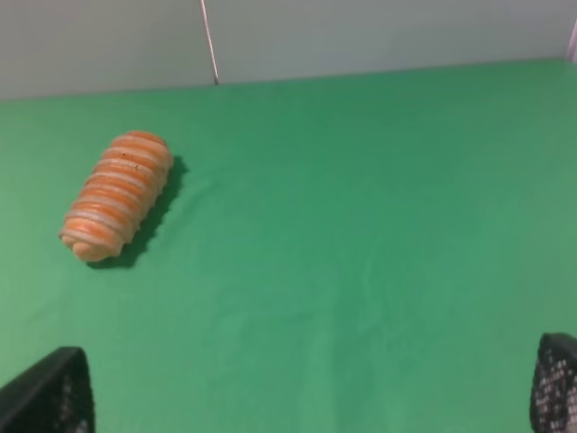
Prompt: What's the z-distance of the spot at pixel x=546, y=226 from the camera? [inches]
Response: Close to 19.1 inches.

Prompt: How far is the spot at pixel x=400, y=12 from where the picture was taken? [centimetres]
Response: Approximately 62.2 centimetres.

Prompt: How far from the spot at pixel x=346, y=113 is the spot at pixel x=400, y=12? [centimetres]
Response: Roughly 12.2 centimetres in a straight line.

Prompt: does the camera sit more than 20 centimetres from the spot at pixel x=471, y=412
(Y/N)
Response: Y.

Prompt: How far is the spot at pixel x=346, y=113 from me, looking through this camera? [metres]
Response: Roughly 0.614 metres from the viewpoint.

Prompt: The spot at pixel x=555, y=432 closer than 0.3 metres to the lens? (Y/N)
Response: Y.

